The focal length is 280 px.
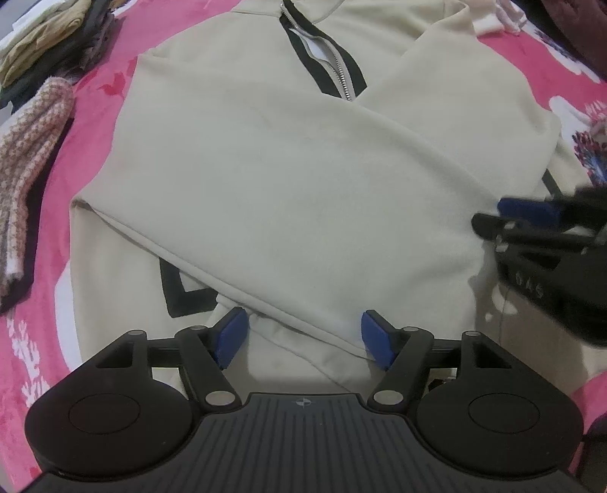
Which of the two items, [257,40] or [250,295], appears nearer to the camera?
[250,295]

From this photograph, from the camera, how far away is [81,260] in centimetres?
19.5

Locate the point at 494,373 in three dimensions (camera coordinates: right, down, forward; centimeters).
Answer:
(5.4, 3.5, 6.2)

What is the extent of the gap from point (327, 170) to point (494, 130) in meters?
0.154

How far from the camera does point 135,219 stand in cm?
18.7

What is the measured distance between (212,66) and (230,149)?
13.2cm

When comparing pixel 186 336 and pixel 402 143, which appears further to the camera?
pixel 402 143

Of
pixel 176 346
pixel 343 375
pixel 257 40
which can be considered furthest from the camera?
pixel 257 40

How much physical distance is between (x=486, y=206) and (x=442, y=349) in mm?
124

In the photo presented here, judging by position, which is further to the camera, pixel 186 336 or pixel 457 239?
pixel 457 239

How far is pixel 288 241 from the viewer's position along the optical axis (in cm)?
17.7

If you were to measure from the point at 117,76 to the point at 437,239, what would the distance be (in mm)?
450

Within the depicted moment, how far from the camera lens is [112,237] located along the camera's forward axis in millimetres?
198

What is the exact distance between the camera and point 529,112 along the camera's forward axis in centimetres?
18.6

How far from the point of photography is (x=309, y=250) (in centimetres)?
17.4

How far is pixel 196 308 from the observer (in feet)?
0.570

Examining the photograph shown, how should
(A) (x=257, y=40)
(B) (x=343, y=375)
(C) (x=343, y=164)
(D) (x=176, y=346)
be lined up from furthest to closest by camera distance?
(A) (x=257, y=40)
(C) (x=343, y=164)
(B) (x=343, y=375)
(D) (x=176, y=346)

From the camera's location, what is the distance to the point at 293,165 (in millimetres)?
191

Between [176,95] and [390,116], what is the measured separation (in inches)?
7.73

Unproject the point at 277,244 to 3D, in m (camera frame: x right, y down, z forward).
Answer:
(-0.018, -0.005, 0.177)

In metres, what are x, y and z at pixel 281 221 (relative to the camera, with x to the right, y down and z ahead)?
(-0.016, -0.020, 0.181)

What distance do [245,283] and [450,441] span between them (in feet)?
0.473

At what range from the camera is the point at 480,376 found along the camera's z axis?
63 mm
